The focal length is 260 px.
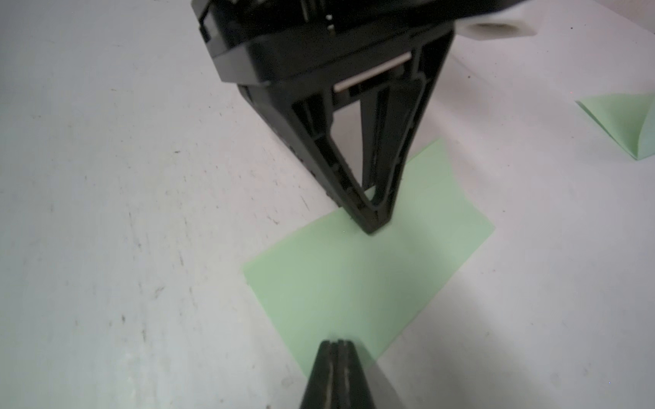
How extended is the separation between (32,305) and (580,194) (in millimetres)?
276

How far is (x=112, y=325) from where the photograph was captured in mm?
94

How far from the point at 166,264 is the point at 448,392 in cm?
12.1

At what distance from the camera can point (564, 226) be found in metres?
0.143

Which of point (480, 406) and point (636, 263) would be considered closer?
point (480, 406)

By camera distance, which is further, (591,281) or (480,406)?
(591,281)

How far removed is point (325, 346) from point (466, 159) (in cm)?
13.5

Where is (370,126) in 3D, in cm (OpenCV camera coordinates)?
(1.8, -3.1, 11.1)

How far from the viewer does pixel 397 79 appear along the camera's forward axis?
8.5cm

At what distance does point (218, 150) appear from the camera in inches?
5.54

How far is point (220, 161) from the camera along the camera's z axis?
0.137m

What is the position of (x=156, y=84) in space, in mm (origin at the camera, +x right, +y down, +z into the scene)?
(-106, -69, 161)

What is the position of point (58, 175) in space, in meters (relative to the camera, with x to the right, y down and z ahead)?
(-0.126, -0.013, 0.122)

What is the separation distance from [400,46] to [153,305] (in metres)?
0.120

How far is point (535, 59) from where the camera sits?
0.812 feet

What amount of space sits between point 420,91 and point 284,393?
0.357ft

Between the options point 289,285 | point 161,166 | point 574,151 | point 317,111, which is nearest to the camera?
point 317,111

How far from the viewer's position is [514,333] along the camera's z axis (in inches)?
4.32

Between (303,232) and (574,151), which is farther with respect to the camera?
(574,151)

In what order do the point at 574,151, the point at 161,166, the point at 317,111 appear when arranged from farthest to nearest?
the point at 574,151 → the point at 161,166 → the point at 317,111

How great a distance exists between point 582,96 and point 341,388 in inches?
11.76

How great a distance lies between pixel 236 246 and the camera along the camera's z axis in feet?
0.377

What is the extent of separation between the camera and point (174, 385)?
0.286 feet
